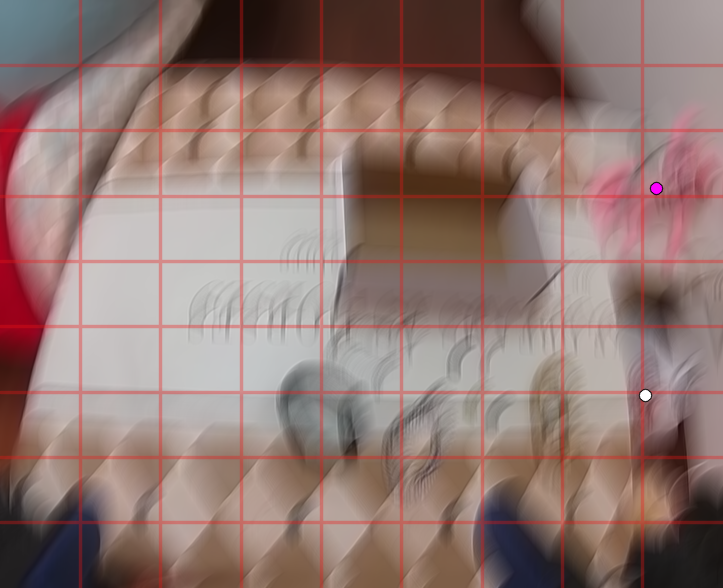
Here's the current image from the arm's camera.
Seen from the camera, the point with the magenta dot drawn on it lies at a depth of 32.8 inches.
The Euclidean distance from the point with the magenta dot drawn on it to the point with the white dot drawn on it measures 17.7 inches.
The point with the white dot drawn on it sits 27.8 inches from the camera.
